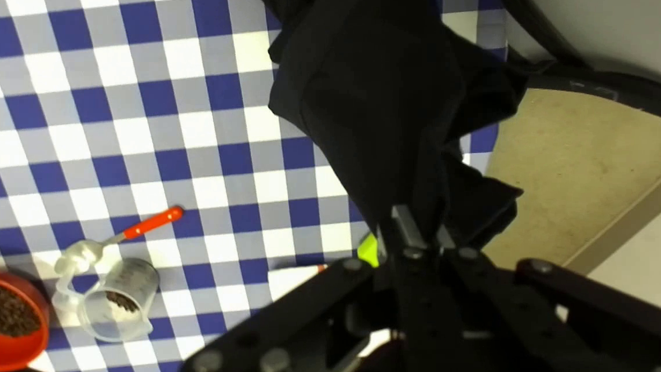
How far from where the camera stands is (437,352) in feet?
0.268

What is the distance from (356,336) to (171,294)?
22.29 inches

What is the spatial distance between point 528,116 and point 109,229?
1.185 m

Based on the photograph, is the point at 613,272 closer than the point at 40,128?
No

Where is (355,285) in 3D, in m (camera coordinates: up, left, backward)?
(-0.026, -0.007, -0.111)

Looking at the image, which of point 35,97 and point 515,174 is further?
point 515,174

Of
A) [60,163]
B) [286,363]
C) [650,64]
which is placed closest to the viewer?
[286,363]

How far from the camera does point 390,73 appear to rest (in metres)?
0.210

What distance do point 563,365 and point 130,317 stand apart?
0.582 meters

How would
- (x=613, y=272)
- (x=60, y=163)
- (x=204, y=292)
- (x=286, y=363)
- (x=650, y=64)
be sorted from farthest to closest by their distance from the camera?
(x=613, y=272) → (x=204, y=292) → (x=60, y=163) → (x=650, y=64) → (x=286, y=363)

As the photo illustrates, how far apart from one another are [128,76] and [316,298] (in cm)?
48.2

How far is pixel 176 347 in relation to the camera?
0.663 m

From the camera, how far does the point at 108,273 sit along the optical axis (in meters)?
0.568

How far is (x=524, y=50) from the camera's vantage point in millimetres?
678

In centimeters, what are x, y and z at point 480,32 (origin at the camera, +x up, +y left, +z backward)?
(17.7, -17.3, -48.8)

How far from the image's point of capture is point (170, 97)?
0.510 metres

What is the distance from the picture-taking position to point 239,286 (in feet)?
2.036

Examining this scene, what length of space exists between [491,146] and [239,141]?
319 mm

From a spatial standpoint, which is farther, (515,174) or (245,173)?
(515,174)

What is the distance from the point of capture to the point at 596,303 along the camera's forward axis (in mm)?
106

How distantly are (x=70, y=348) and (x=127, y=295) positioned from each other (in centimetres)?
22.8

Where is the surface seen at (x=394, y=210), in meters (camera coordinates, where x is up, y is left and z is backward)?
(-0.009, -0.025, -0.165)

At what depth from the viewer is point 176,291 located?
0.620 metres
